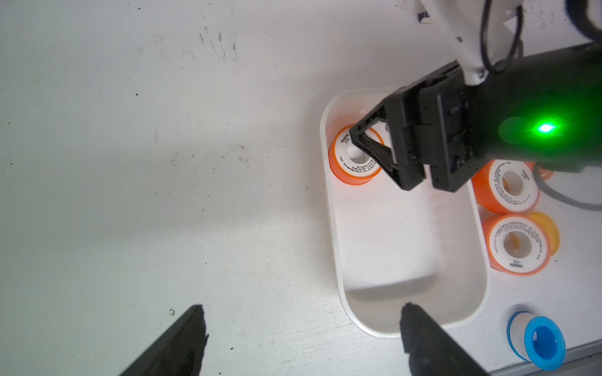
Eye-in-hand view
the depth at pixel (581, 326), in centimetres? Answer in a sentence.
The z-distance from the camera to pixel (581, 326) is 29.9 centimetres.

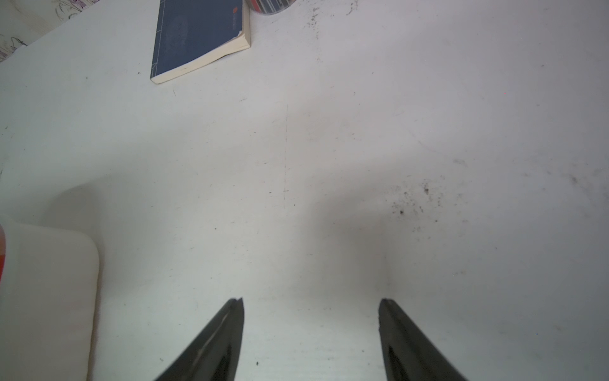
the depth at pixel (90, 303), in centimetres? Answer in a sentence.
The z-distance from the camera to pixel (90, 303) is 20.2 centimetres.

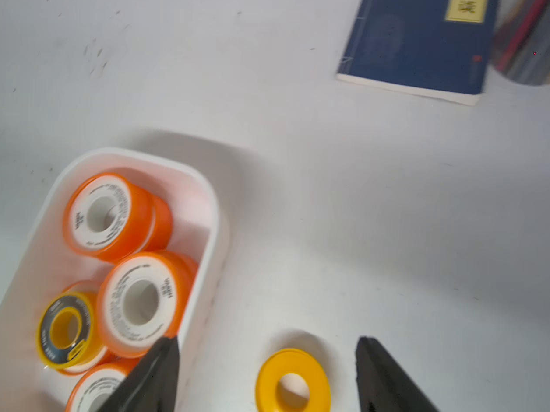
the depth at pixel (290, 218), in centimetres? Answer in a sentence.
The z-distance from the camera to pixel (290, 218) is 27.3 centimetres.

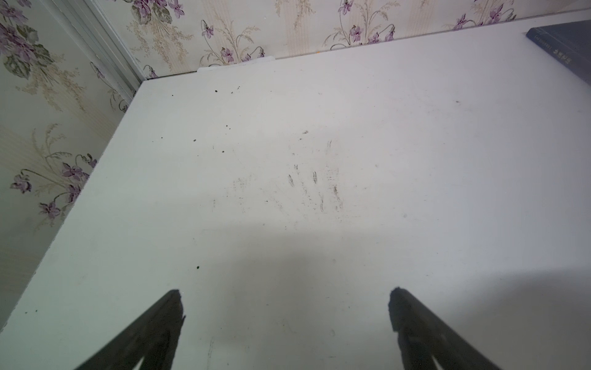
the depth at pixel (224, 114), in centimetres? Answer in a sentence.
The z-distance from the camera to pixel (224, 114) is 29.4 centimetres.

